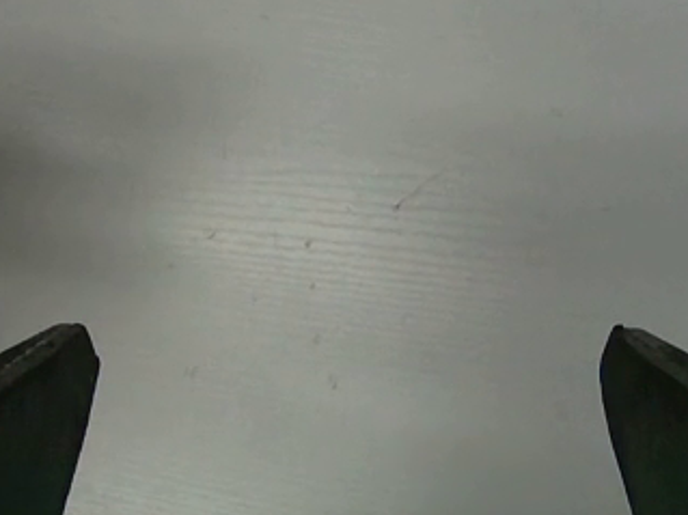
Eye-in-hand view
In the actual world, point (639, 369) is how far from the worktop located at (523, 35) in centimeters? Format: JSON
=> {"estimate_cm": 21.1}
Compute the norm of the vector from point (527, 440) to point (365, 184). Measure in centimeters. Format: JSON
=> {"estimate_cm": 10.8}
Find the distance between the worktop located at (523, 35) and the camera. Measure in centimeters. Format: JSON
=> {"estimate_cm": 31.3}
farther from camera: point (639, 369) or point (328, 481)? Format: JSON
=> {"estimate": "point (328, 481)"}
Distance of point (95, 444) from the lens in centimeters? Format: JSON
=> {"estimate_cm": 31.4}
What is the distance between the camera and point (523, 223) in centimeters? Format: JSON
=> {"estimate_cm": 30.7}
Does the gap between the lens and point (527, 440) exceed 49 cm? Format: JSON
=> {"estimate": false}
